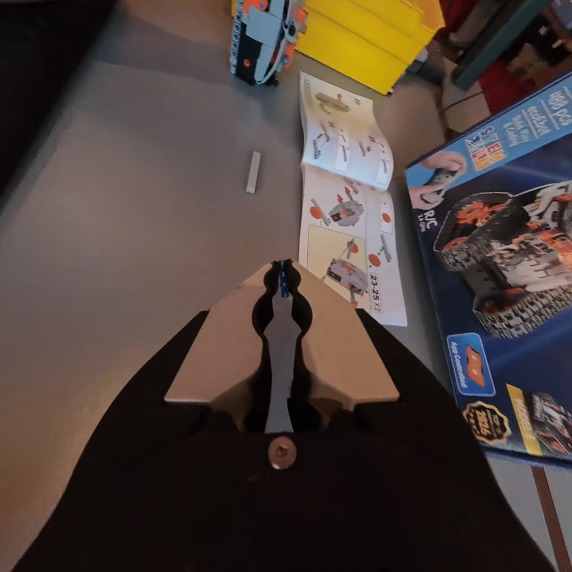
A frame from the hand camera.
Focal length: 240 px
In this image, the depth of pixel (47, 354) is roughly 15 cm.
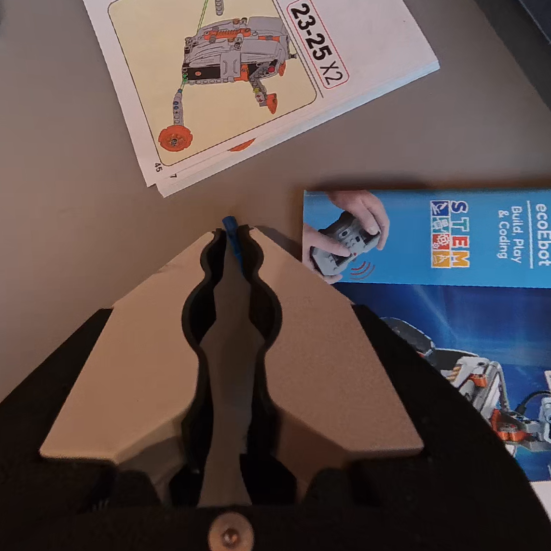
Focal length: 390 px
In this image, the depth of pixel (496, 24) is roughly 16 cm.
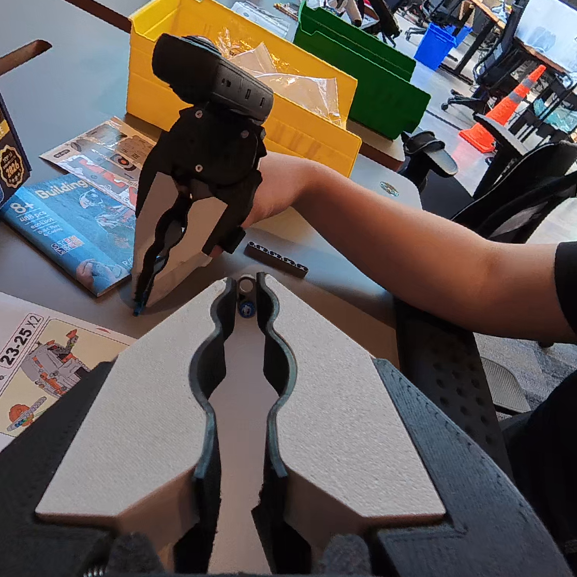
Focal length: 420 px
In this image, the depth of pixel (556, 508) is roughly 36 cm.
